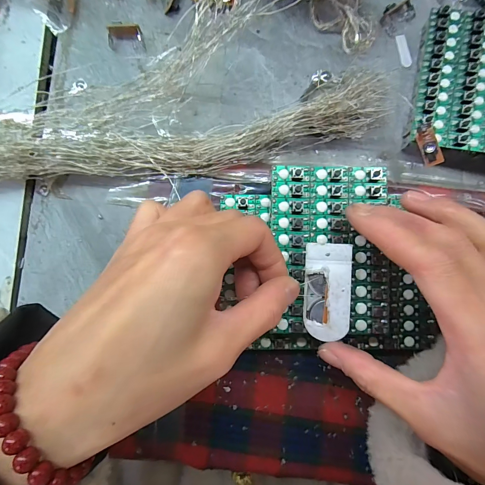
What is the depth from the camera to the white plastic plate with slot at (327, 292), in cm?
15.5
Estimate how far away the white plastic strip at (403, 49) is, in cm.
20.6
